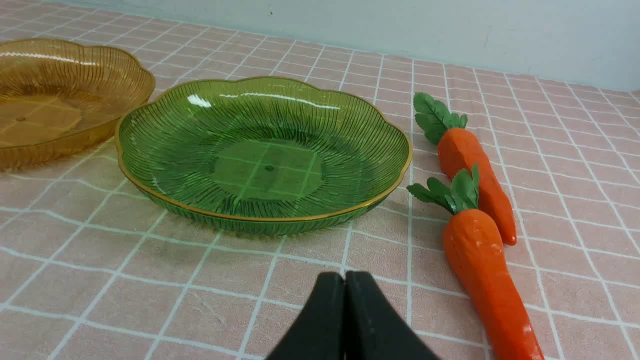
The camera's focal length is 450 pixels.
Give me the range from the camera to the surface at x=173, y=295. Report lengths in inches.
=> About 11.4 inches.
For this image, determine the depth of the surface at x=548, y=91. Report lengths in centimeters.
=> It's 67.6 centimeters away.
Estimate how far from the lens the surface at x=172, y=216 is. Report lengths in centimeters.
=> I'd estimate 35.2 centimeters.
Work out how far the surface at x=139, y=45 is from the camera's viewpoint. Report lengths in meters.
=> The depth is 0.650 meters.
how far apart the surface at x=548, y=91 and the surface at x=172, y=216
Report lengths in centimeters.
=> Around 57.5 centimeters.
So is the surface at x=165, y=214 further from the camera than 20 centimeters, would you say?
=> yes
